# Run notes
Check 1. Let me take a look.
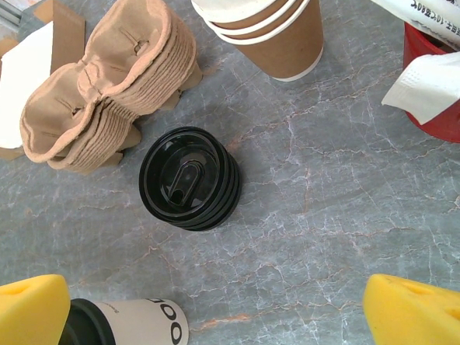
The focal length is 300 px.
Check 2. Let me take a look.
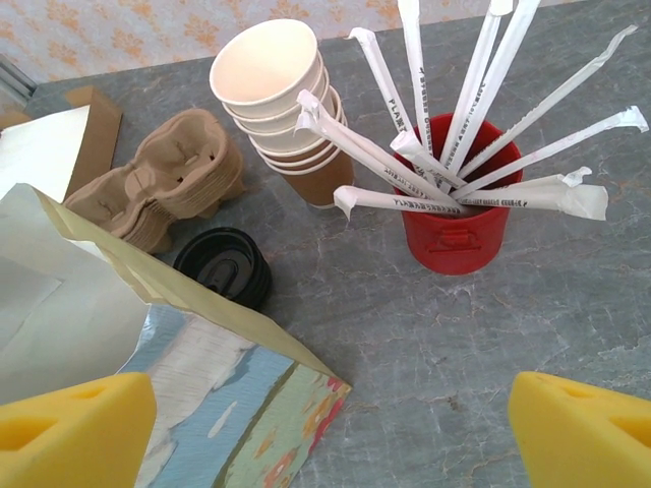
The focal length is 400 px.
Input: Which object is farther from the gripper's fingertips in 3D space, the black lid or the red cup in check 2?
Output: the black lid
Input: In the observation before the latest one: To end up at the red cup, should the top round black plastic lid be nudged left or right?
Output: right
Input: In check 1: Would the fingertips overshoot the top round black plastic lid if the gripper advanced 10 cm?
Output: nope
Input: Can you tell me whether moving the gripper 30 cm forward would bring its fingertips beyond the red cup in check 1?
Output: yep
